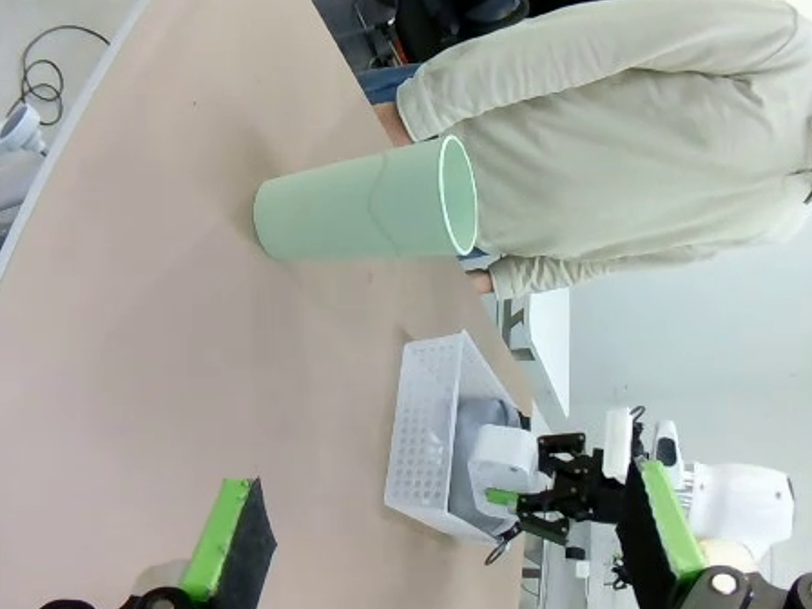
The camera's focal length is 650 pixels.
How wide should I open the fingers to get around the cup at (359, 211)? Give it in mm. approximately 72mm
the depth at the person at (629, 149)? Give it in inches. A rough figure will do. approximately 33in
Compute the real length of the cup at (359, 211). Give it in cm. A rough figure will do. approximately 17cm
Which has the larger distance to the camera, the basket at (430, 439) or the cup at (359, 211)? the basket
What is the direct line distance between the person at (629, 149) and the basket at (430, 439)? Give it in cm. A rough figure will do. approximately 47cm
